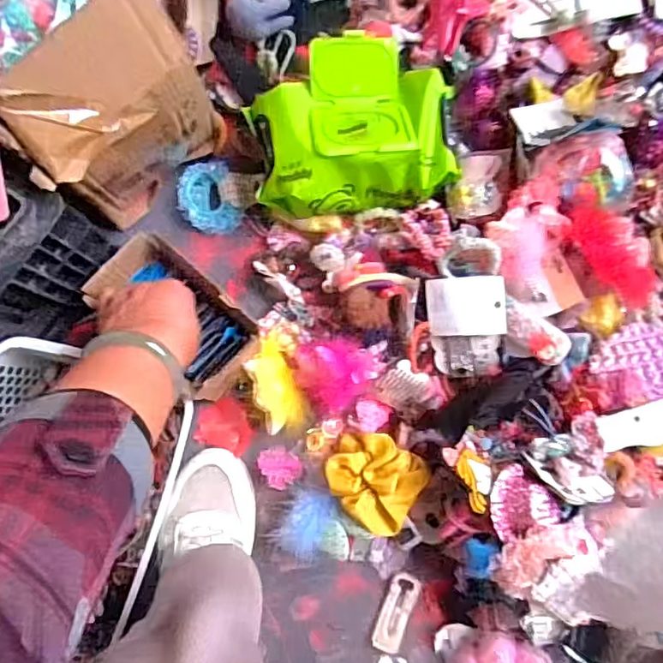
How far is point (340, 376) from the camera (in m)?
0.545
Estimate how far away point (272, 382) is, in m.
0.560
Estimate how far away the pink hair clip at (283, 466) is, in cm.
58.6
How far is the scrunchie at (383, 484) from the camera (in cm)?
56.5
